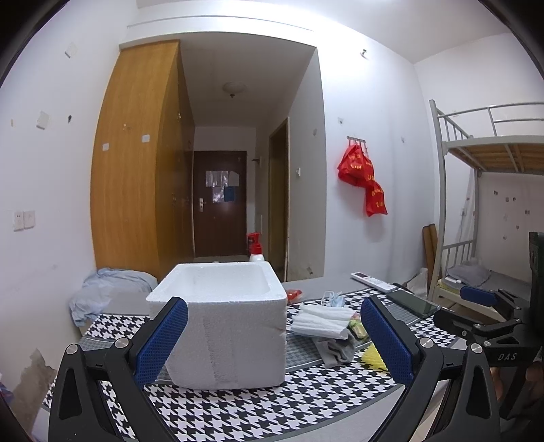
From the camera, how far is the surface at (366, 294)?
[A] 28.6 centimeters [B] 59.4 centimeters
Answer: [B] 59.4 centimeters
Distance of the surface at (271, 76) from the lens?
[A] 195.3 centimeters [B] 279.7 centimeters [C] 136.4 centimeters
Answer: [A] 195.3 centimeters
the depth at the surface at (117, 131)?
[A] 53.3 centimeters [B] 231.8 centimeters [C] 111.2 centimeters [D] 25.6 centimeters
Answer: [C] 111.2 centimeters
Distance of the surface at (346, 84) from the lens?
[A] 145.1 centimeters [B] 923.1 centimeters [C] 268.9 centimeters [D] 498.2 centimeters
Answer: [A] 145.1 centimeters
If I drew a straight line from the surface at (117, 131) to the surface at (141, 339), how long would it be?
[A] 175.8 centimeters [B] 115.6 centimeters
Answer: [A] 175.8 centimeters
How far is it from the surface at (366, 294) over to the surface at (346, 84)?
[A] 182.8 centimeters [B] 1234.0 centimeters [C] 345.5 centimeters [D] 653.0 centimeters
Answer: [A] 182.8 centimeters
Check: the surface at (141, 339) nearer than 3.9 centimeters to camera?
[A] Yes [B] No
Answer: [B] No
